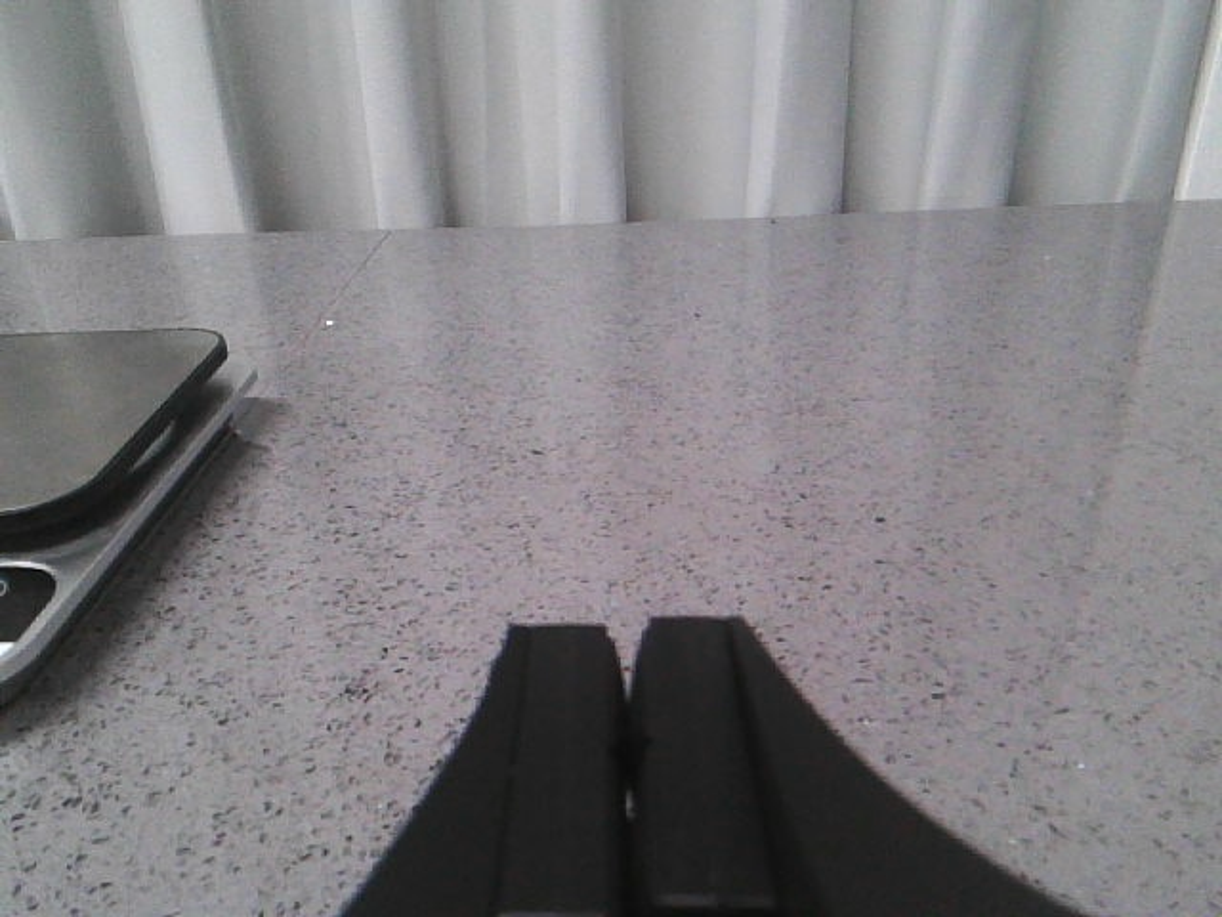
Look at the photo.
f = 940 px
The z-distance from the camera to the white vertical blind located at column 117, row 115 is 0.680 m.
